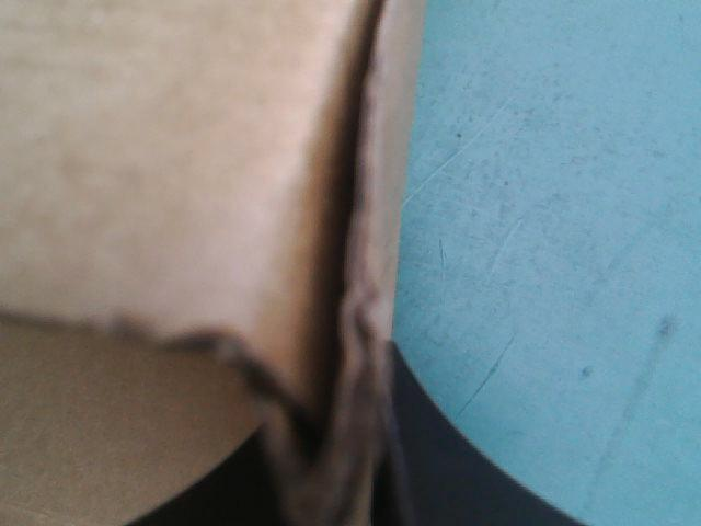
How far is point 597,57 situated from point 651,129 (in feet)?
0.137

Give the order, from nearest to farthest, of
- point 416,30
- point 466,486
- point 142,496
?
point 466,486, point 142,496, point 416,30

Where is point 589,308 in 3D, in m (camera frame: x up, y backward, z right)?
(-0.030, -0.230, 0.101)

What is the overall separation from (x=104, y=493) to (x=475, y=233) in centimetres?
18.5

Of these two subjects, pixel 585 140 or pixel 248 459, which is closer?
pixel 248 459

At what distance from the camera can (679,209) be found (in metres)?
0.236

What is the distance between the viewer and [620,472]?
216 millimetres

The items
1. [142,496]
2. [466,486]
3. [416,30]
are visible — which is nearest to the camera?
[466,486]

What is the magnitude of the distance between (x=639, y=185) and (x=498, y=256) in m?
0.069

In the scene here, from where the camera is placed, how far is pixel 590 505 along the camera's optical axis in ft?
0.703

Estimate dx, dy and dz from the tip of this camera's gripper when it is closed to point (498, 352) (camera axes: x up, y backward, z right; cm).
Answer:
(-1.6, -10.7, 6.2)

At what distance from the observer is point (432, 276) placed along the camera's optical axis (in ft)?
0.782

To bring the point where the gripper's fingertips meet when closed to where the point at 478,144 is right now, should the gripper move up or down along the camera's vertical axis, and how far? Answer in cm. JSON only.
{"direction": "up", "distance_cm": 7.5}

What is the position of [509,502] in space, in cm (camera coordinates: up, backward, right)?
(-3.1, -6.4, 1.9)

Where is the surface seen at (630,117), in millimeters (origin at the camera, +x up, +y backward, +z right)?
(54, -246, 127)

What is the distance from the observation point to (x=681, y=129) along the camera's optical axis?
243 millimetres

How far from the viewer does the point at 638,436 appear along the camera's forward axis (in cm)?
21.8

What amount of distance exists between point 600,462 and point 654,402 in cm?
3.3

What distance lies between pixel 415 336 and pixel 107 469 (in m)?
0.133

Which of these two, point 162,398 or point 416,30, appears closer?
point 162,398

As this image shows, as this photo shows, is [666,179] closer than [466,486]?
No

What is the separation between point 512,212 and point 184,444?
16.7 centimetres

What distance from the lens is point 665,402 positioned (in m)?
0.220

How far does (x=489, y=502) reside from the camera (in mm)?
64

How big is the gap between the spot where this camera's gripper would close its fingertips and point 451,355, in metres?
0.118

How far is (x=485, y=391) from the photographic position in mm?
226

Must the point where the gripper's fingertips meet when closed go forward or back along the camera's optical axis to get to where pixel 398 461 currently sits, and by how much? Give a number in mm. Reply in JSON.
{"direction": "back", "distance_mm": 48}
